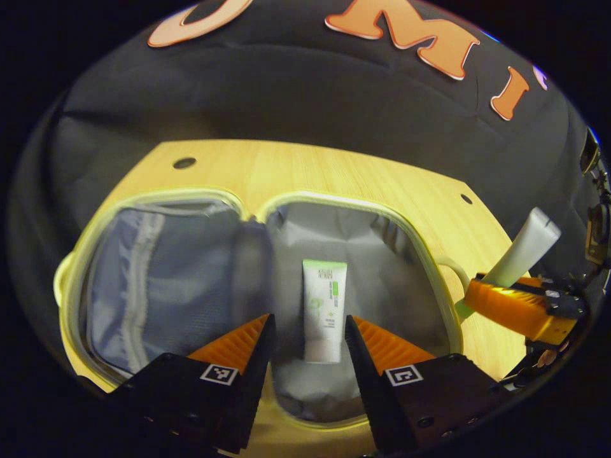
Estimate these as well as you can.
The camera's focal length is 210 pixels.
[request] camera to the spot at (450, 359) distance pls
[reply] 5.6 cm
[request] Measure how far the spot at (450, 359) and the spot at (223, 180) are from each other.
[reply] 41.4 cm
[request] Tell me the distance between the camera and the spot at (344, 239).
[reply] 30.7 cm
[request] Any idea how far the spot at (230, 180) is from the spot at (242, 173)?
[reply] 3.8 cm
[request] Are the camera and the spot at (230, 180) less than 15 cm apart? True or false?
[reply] False
